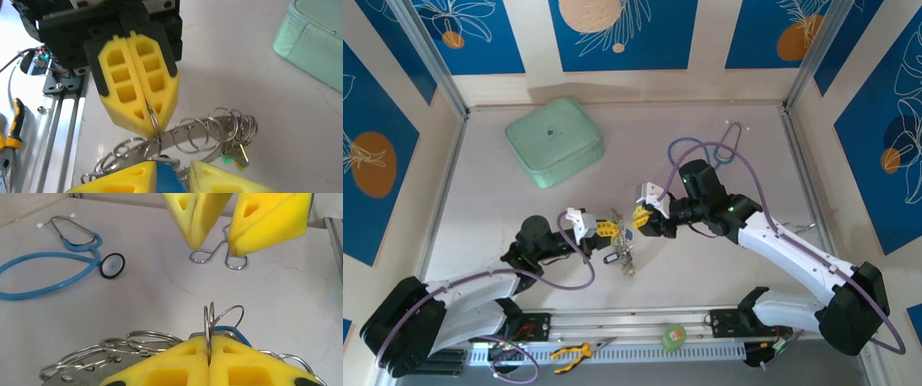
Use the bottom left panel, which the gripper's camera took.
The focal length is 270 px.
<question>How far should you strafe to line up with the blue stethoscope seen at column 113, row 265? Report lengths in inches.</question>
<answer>6.3 left</answer>
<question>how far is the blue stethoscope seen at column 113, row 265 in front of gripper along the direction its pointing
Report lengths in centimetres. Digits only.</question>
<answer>32.8</answer>
